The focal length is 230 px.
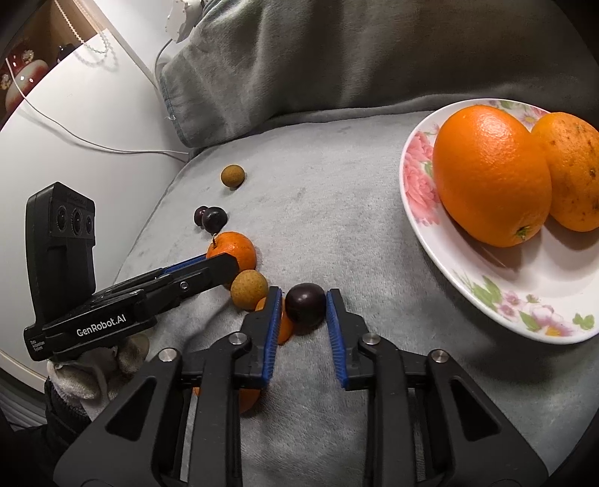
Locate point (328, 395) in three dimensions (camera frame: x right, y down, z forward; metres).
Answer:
(0.014, 0.079, 0.095)

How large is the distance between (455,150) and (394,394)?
94 millimetres

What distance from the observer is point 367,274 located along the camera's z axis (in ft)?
0.414

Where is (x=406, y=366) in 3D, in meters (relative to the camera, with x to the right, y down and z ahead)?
(0.037, 0.046, 0.066)

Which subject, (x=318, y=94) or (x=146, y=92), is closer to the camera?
(x=318, y=94)

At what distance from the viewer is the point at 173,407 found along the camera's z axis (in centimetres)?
4.7

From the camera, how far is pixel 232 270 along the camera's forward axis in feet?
0.482

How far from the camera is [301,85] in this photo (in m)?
0.236

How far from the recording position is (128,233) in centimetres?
33.3

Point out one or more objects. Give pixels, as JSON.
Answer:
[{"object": "floral white plate", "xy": [498, 296]}]

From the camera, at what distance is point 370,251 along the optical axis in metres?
0.134

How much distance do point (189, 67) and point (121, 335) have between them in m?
0.371

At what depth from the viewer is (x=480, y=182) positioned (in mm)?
68

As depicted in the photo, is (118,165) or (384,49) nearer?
(384,49)

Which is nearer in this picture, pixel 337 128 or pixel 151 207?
pixel 337 128

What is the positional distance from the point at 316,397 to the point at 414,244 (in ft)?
0.328

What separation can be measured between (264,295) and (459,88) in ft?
0.860

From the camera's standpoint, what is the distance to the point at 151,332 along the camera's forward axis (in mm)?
183
